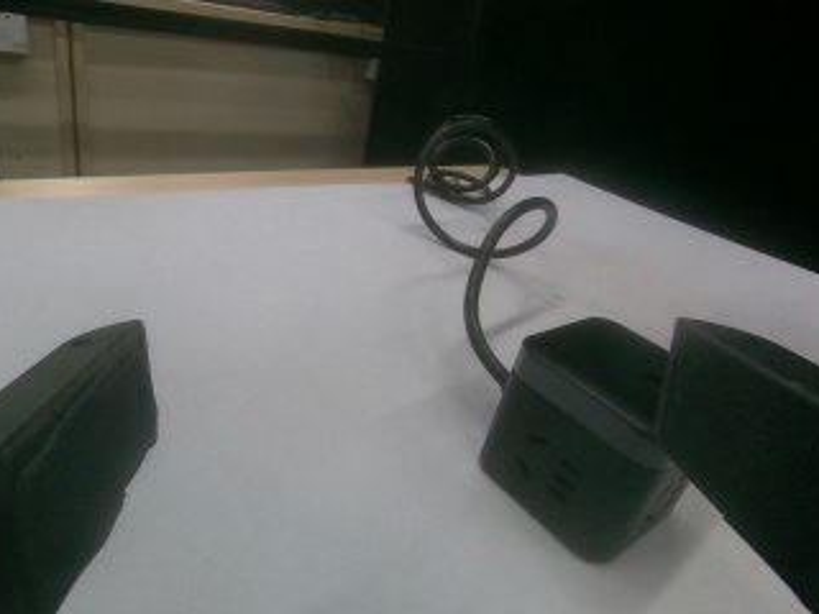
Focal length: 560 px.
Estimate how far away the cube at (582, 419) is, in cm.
19.5
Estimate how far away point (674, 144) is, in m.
0.840
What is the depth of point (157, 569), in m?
0.161
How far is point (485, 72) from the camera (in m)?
1.275
